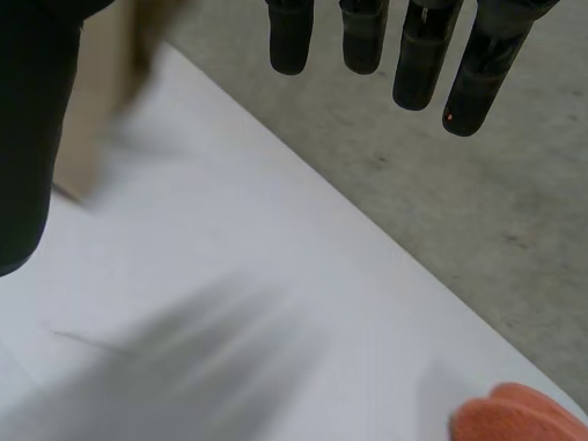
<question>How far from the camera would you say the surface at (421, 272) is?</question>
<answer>Roughly 63.9 cm from the viewpoint.</answer>
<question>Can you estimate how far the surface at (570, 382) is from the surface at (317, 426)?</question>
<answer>It comes to 49.6 cm.</answer>
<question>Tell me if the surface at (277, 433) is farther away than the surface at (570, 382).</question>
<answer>Nope.</answer>
